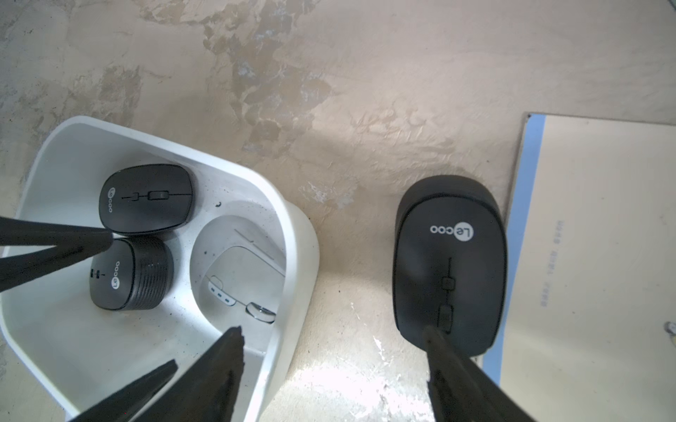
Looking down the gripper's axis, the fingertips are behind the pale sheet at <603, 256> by 0.042 meters.
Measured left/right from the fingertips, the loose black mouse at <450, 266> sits 0.061 meters to the right.
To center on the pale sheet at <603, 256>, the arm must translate right.
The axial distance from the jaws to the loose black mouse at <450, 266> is 0.038 meters.
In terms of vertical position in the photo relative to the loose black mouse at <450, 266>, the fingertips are further down.
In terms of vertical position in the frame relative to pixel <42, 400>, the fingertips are further up.
